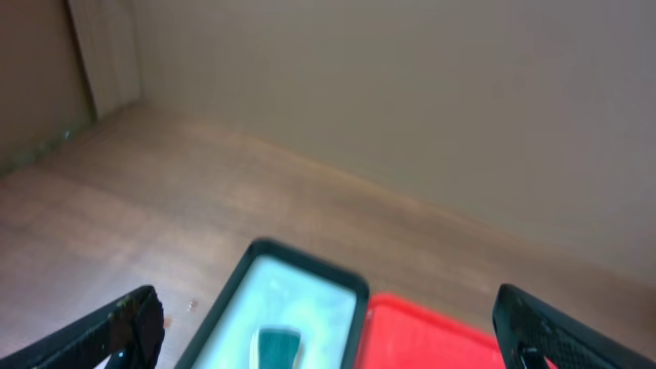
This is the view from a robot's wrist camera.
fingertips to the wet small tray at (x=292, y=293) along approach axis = 295 millimeters
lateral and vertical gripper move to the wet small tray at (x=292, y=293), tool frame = left by 53 millimeters; down by 283 millimeters
